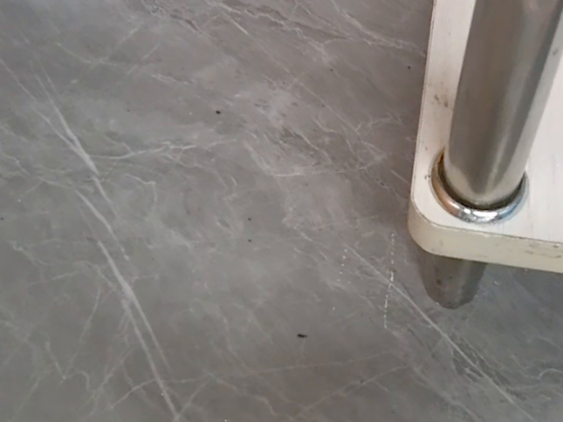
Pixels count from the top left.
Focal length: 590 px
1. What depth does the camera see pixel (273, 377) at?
Measured from the camera, pixel (273, 377) is 219 mm away.
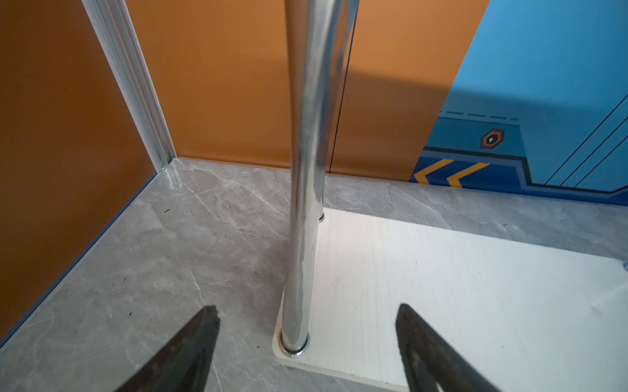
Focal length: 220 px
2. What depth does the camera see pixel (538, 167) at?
Measured from the camera, pixel (538, 167) is 512 mm away.
